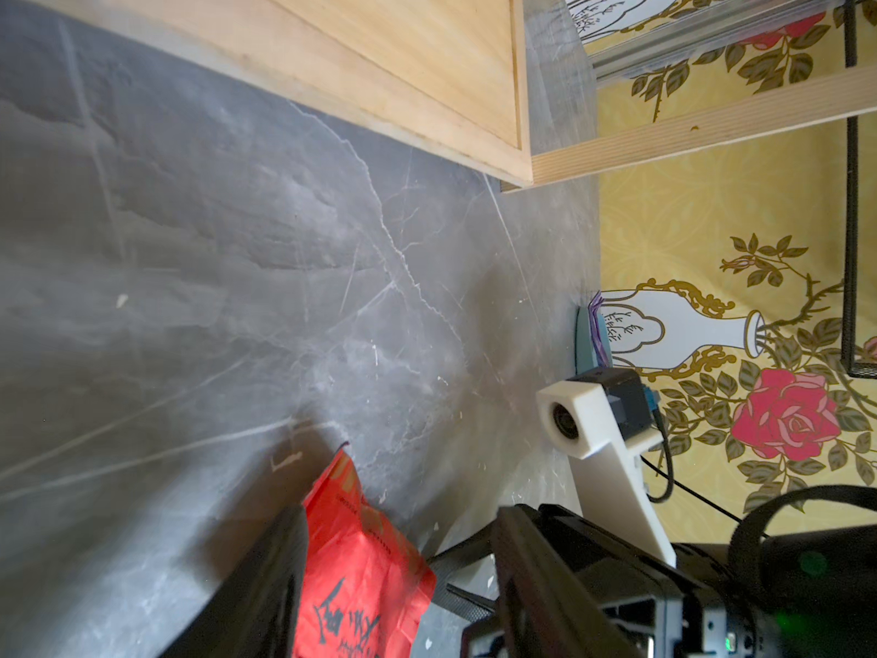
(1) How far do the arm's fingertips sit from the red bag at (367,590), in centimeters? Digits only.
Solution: 6.7
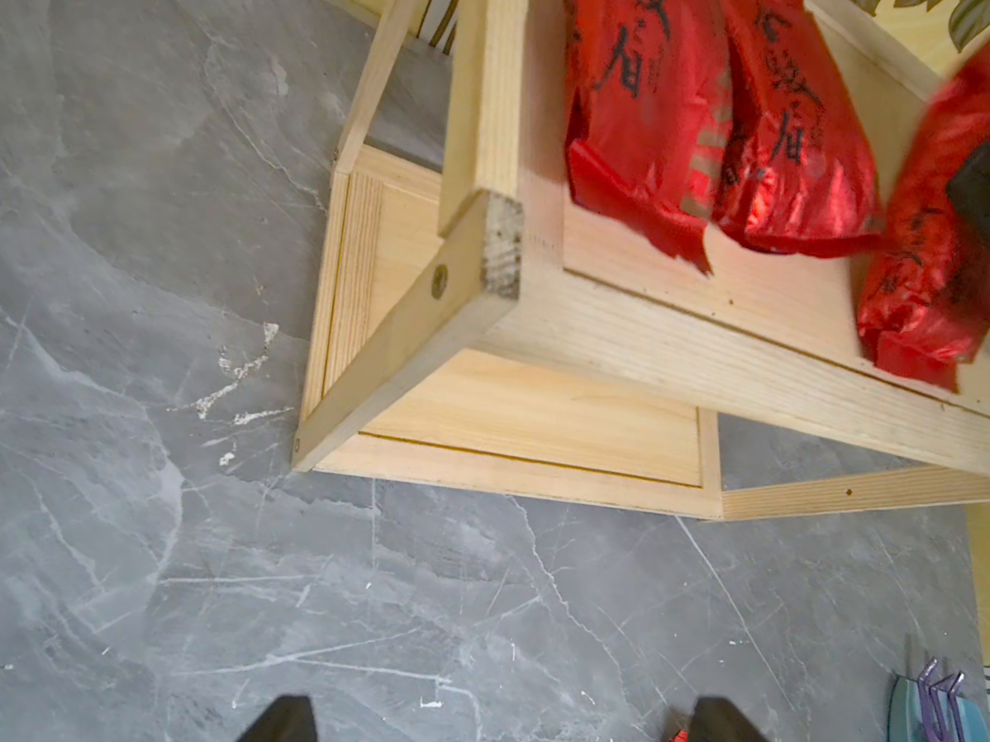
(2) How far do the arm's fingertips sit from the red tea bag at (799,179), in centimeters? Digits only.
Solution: 15.0
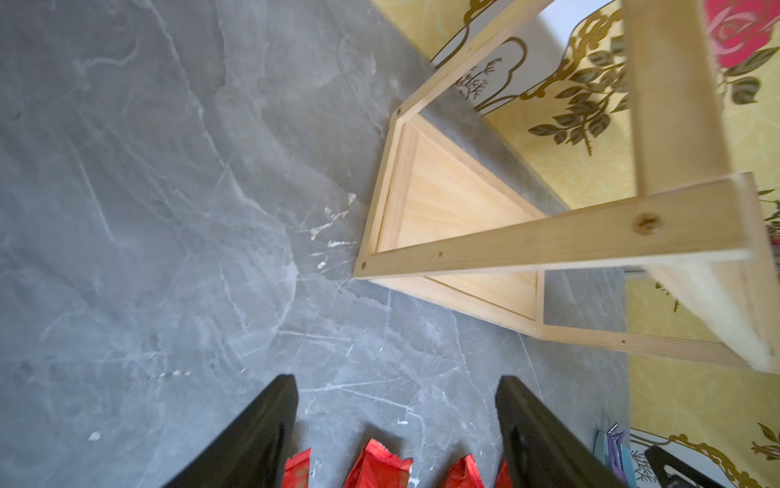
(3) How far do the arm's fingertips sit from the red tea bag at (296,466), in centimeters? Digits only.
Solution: 15.8
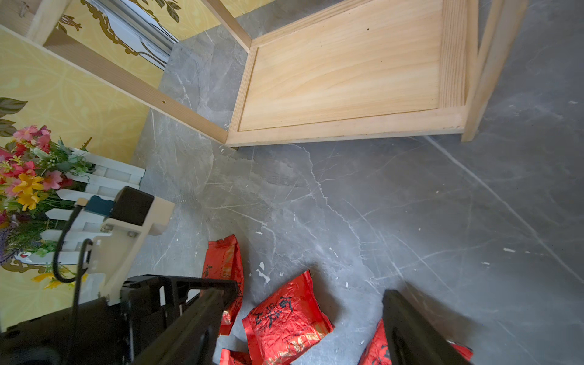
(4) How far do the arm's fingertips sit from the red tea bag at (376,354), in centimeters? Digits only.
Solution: 11.4
